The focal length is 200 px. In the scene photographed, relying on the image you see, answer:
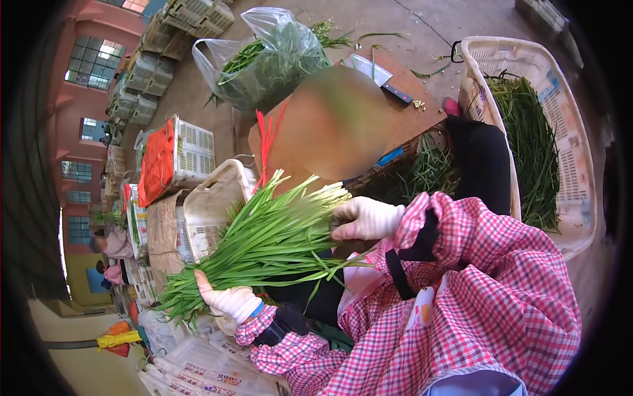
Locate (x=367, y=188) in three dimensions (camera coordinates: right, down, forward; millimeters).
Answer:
(245, -19, 840)

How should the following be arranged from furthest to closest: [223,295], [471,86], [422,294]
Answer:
[471,86] → [223,295] → [422,294]

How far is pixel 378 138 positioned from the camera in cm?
53.4

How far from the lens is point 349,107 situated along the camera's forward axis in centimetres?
57.7

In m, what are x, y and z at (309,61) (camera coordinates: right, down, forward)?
(-0.004, -0.585, 0.767)

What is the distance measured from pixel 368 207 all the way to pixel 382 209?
0.86 inches

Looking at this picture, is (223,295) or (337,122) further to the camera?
(337,122)

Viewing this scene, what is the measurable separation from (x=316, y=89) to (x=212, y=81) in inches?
23.90

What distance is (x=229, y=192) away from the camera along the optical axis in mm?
983

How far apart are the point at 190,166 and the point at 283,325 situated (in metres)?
1.202

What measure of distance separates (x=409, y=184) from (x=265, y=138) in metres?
0.574

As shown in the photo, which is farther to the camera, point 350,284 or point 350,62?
point 350,62

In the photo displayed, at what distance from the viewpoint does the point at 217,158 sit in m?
1.445

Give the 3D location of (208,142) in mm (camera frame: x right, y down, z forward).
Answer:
(-769, -385, 1365)

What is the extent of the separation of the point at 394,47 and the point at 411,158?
62.5 cm

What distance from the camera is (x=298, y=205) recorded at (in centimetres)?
39.1

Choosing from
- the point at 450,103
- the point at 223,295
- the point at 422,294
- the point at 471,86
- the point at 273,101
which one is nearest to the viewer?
the point at 422,294

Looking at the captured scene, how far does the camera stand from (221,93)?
894 mm

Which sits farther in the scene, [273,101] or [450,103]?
[273,101]

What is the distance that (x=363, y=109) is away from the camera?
55.5cm

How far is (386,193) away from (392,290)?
17.44 inches

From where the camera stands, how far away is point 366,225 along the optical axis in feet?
0.990

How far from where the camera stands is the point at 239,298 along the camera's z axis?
0.295 meters
